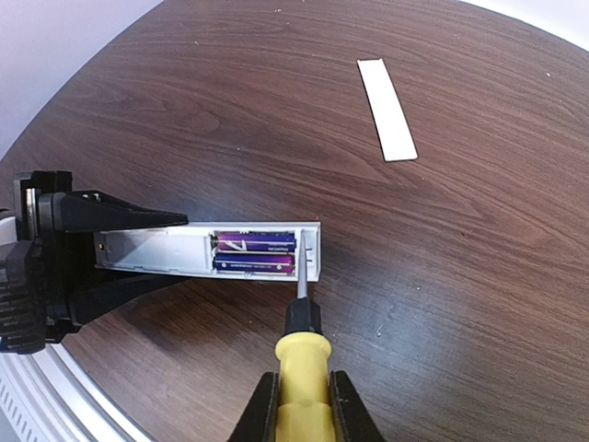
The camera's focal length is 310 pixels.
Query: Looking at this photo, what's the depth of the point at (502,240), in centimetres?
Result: 21.0 centimetres
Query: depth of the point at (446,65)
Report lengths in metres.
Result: 0.313 metres
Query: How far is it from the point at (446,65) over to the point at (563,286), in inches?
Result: 10.7 inches
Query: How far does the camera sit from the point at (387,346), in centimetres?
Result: 19.0 centimetres
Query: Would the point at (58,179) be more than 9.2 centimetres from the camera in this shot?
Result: yes
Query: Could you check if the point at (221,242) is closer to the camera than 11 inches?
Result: yes
